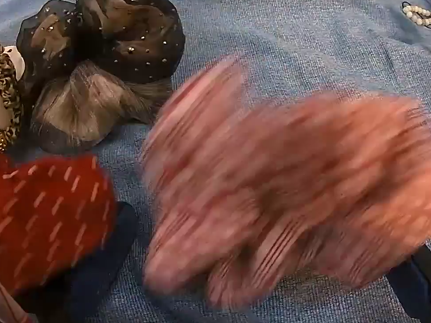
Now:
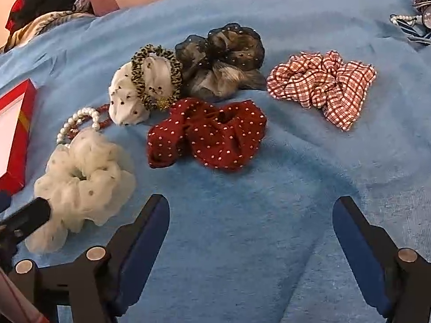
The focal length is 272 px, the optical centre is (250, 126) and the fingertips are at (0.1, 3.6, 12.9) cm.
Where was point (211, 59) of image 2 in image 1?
[76, 55]
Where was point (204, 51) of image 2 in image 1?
[65, 36]
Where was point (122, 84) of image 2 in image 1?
out of view
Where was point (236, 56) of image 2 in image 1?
[122, 52]
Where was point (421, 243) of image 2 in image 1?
out of view
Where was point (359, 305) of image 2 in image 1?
out of view
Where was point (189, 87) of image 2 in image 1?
[33, 113]
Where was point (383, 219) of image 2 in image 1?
out of view
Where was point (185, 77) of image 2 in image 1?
[27, 91]
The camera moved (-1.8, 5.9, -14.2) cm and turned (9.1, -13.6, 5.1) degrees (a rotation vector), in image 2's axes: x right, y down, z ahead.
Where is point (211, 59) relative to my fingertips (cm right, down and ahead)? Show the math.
In image 1: (76, 55)
Lens distortion: too large to triangulate
Depth by eye ≈ 26.8 cm
Right of the camera ≈ -4.0 cm
Down from the camera ≈ -6.8 cm
From the fingertips = (right, down, depth) − fingertips = (-4.0, -6.8, 26.8) − (0.1, 3.6, 12.9) = (-4.1, -10.4, 13.9) cm
Between the fingers? no
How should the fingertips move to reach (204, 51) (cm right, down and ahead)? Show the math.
In image 1: (65, 36)
Lens distortion: too large to triangulate
Depth by eye ≈ 27.2 cm
Right of the camera ≈ -4.8 cm
Down from the camera ≈ -7.8 cm
From the fingertips = (right, down, depth) − fingertips = (-4.8, -7.8, 27.2) − (0.1, 3.6, 12.9) = (-4.9, -11.4, 14.3) cm
Between the fingers? no
